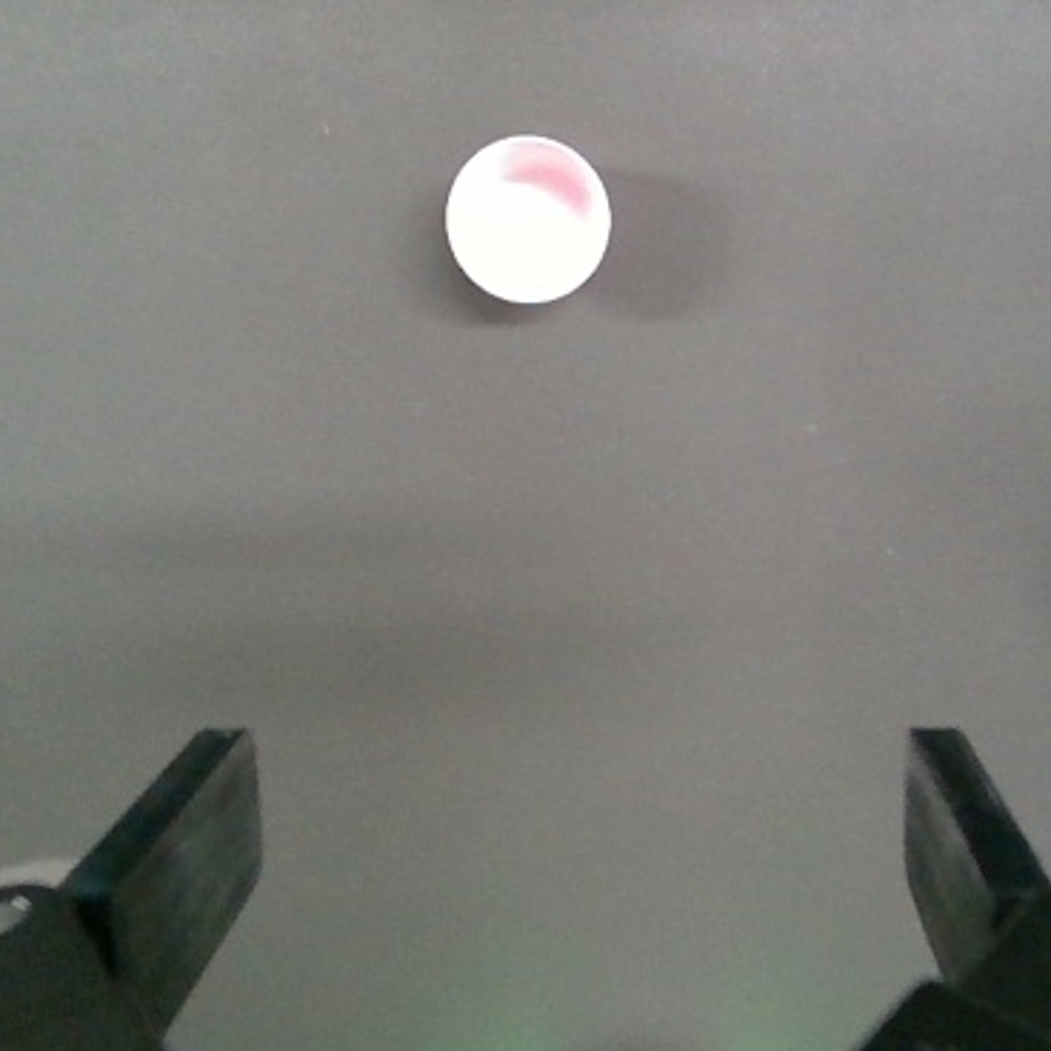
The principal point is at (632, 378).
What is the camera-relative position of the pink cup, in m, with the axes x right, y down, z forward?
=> (-0.054, -0.083, 0.574)
